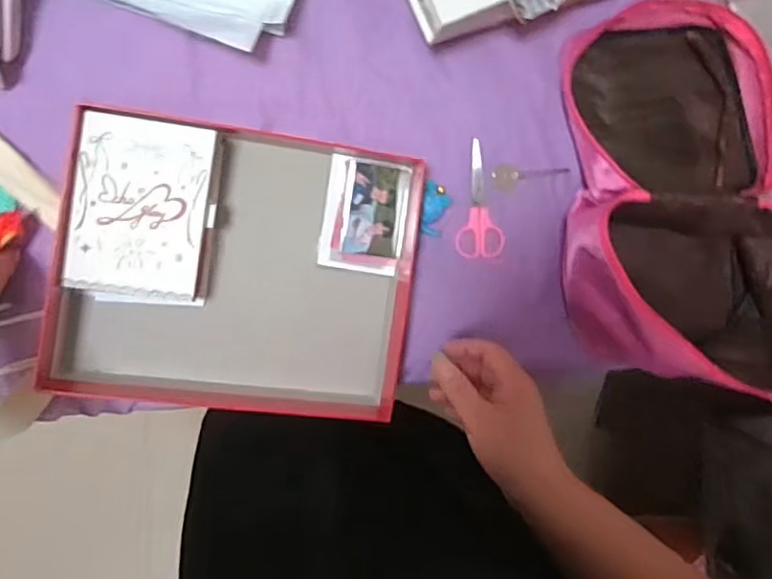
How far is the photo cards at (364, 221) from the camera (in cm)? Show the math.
Edge pixels: (375, 159), (357, 271)
Real size ≈ 10.9 cm
Size in pixels = √((375 - 357)² + (271 - 159)²) = 113 px
Focal length ≈ 610 px
Depth = focal length · real size / size in pixels = 610 · 10.9 / 113 = 58.8 cm
